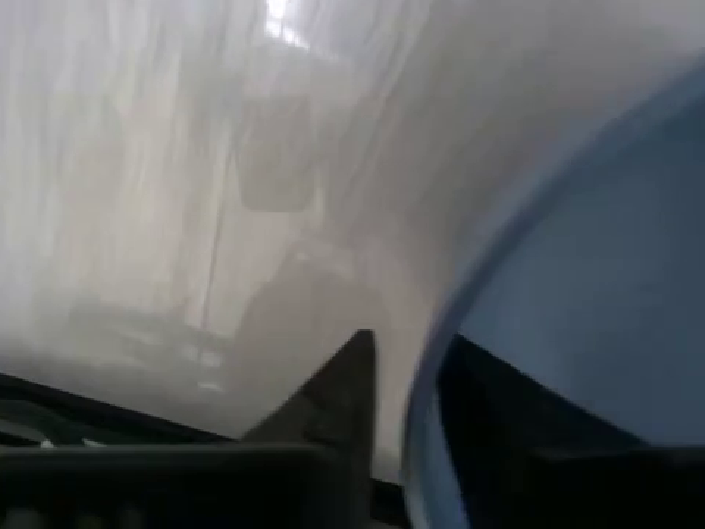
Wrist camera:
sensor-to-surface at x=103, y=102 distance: 13.8cm
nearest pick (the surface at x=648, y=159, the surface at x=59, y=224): the surface at x=648, y=159
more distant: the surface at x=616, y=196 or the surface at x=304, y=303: the surface at x=304, y=303
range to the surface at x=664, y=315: 14.7cm
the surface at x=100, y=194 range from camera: 14.9cm
